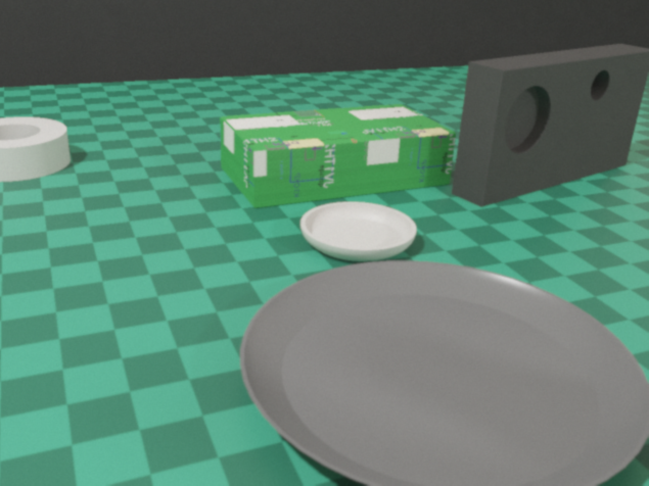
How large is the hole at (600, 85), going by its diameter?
0.02m

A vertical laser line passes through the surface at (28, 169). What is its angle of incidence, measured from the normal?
90°

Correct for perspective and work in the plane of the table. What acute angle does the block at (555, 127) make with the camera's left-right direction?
36°

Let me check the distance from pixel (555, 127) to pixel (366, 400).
0.23m

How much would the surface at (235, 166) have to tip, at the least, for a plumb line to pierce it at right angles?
90°

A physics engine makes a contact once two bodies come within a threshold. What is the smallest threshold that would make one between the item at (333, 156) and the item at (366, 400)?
0.09m

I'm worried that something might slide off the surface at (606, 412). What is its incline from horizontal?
29°

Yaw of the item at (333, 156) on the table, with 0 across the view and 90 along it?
23°

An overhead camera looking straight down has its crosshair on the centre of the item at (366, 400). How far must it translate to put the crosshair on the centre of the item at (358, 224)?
0.11m

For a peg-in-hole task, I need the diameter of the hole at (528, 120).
0.04m

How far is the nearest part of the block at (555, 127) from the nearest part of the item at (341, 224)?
0.06m

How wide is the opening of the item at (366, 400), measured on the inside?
0.13m

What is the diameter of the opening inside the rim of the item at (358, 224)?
0.05m

